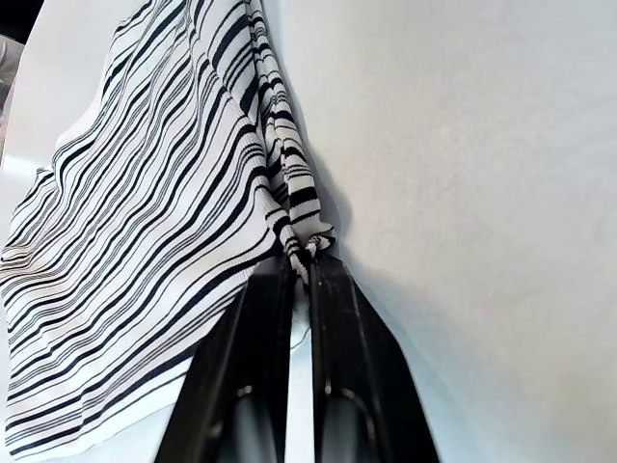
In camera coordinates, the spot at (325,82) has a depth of 4.4 inches.
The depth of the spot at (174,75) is 6.3 inches.
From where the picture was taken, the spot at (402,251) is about 3.4 inches away.
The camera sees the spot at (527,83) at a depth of 3.0 inches.
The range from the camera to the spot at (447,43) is 3.4 inches.
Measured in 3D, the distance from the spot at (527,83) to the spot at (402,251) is 2.1 inches.
